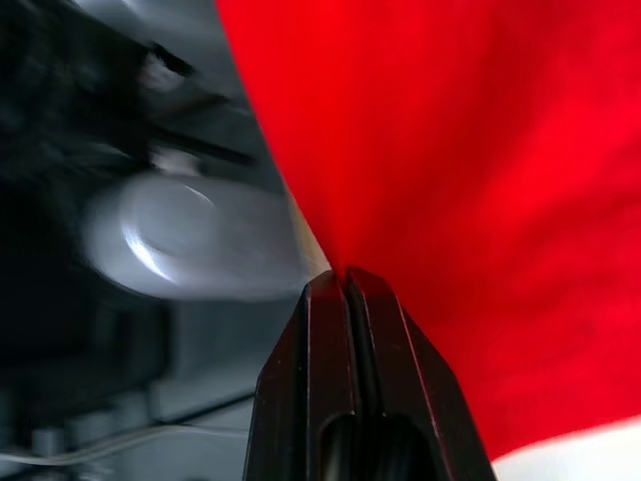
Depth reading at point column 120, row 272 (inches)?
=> About 10.3 inches
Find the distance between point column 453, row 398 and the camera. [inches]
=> About 2.4 inches
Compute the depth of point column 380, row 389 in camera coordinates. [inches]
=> About 2.3 inches
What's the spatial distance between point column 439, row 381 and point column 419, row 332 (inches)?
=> About 0.4 inches
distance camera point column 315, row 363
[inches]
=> About 2.4 inches
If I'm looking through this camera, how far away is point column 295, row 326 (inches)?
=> About 2.7 inches
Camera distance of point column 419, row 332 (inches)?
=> About 2.8 inches
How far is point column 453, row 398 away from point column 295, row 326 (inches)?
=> About 1.1 inches
